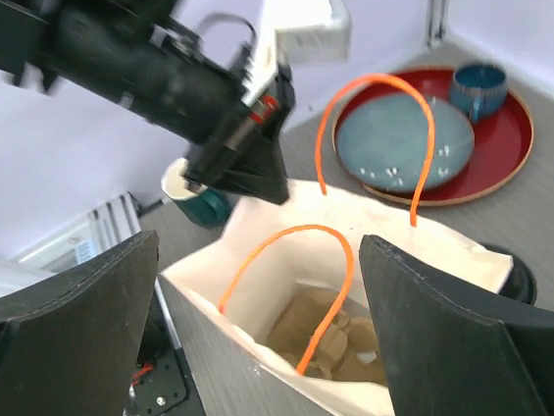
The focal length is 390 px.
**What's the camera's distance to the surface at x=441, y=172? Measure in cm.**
Its depth is about 57.7cm.

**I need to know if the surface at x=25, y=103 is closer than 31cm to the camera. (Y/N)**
N

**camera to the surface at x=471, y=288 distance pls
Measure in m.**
0.093m or so.

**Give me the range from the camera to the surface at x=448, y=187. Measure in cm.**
Estimated at 57.8cm.

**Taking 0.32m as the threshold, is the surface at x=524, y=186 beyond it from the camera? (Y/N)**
Y

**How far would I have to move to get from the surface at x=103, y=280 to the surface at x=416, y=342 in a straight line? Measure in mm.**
Around 82mm, point to point.

